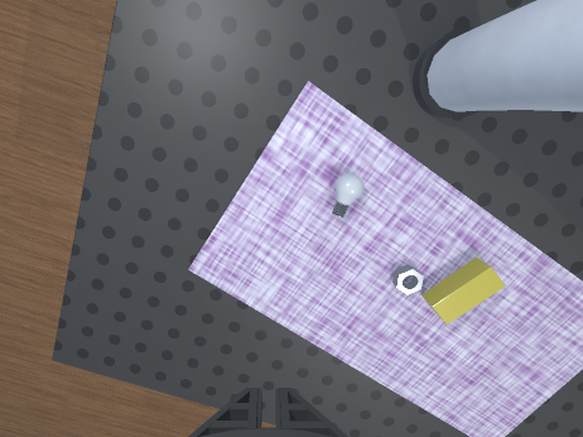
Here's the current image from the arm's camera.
[INFO] estimated depth of the bulb at (346, 192): 41.5 centimetres.
[INFO] more distant of pixel (314, 147) / pixel (377, 408): Pixel (377, 408).
[INFO] the bulb at (346, 192)–pixel (519, 176) distance: 22.0 centimetres.
